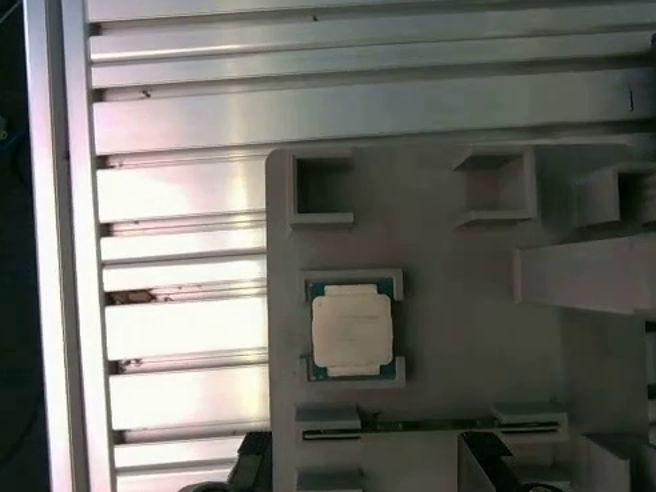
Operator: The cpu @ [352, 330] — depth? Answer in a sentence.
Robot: The range from the camera to the cpu @ [352, 330] is 28.4 centimeters.
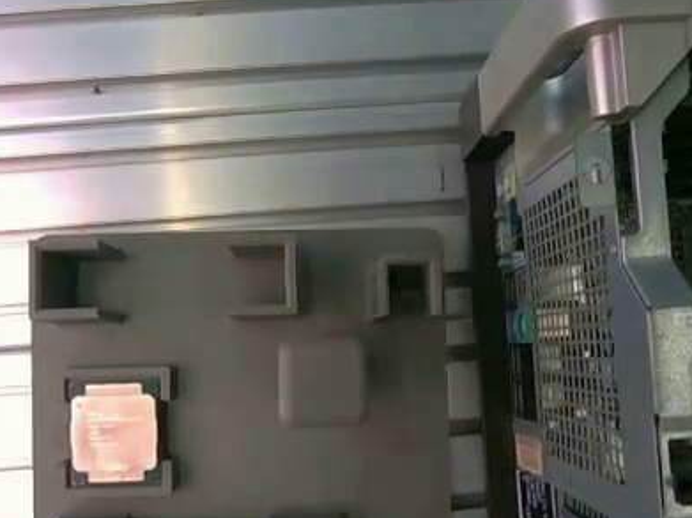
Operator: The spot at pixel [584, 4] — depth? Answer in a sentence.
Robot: The range from the camera to the spot at pixel [584, 4] is 22.6 centimeters.
